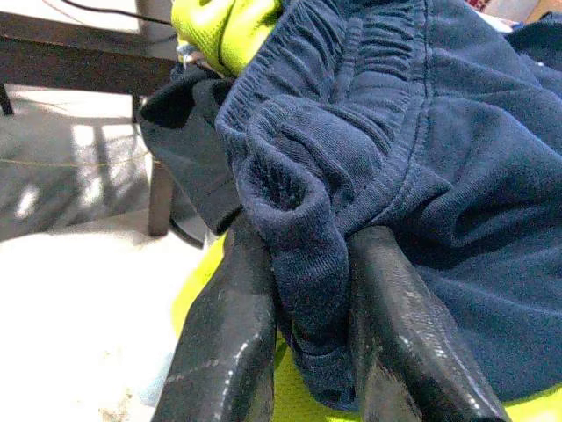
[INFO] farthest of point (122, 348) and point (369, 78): point (122, 348)
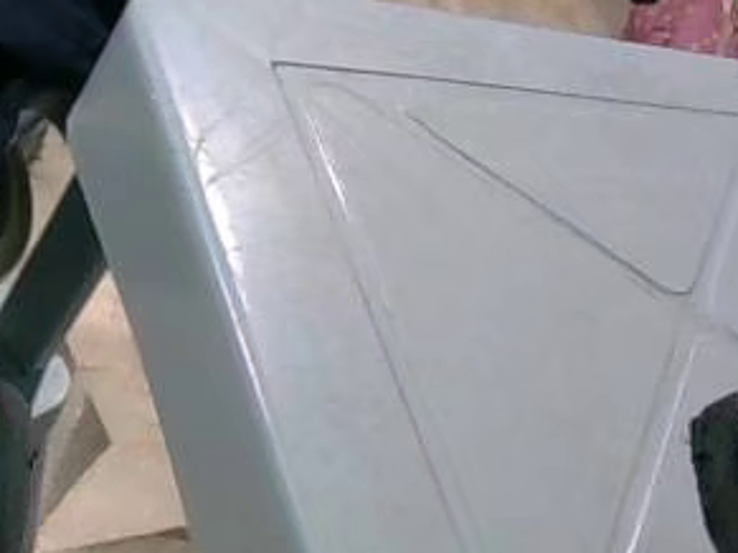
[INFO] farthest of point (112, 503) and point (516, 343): point (112, 503)
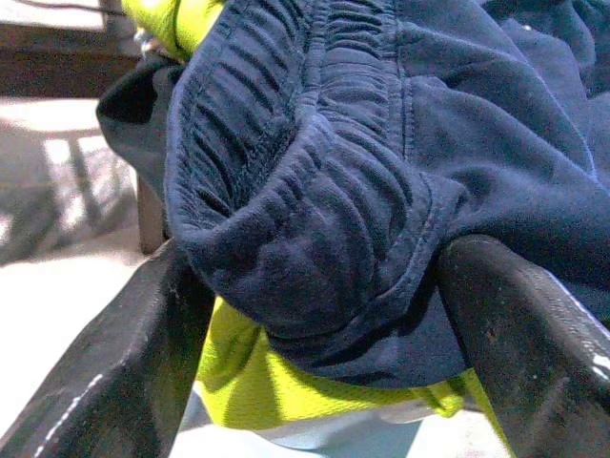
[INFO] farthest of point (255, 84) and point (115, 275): point (115, 275)
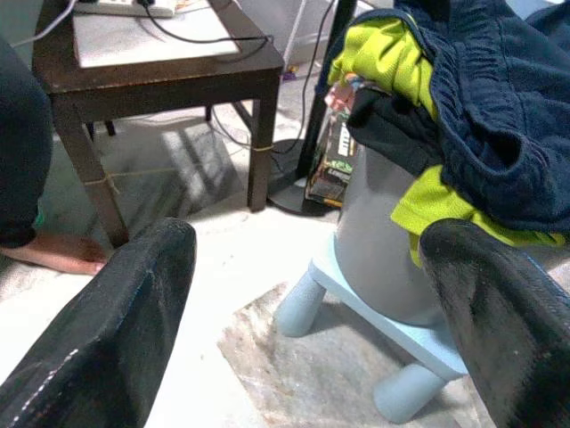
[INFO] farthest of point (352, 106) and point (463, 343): point (352, 106)
